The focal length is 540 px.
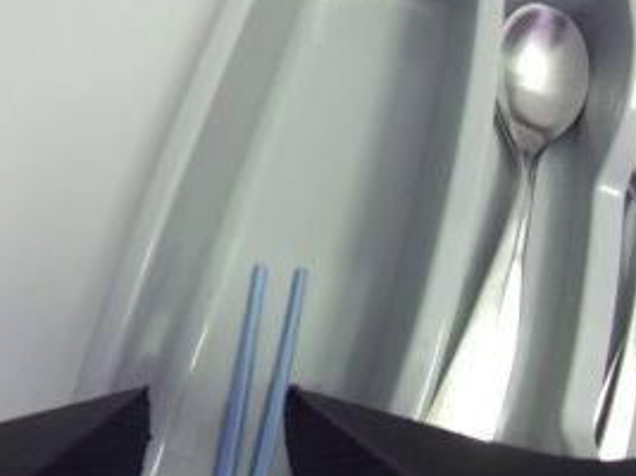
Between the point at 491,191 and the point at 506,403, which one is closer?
the point at 506,403

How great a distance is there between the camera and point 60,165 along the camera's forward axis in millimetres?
209

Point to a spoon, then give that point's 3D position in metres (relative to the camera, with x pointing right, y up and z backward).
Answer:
(530, 96), at (0.087, 0.056, -0.202)

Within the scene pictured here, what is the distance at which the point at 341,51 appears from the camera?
0.23 m

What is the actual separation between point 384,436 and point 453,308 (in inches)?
3.18

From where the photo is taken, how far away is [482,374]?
0.19 metres

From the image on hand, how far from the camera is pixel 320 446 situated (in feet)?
0.26

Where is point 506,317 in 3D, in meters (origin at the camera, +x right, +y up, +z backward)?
(0.071, -0.029, -0.193)

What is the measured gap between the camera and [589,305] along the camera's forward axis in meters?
0.17

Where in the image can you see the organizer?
[196,167]

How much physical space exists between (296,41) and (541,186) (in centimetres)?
12.0

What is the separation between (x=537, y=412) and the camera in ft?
0.57

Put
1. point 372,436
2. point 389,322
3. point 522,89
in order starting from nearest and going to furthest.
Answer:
1. point 372,436
2. point 389,322
3. point 522,89

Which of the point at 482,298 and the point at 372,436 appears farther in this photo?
the point at 482,298

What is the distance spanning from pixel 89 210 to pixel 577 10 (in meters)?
0.23

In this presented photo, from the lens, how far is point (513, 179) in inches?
8.30

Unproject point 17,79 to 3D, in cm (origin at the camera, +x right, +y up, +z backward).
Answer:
(-14.1, 7.9, -22.3)

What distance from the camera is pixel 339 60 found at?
0.23 metres

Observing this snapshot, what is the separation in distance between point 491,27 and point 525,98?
4.4 cm
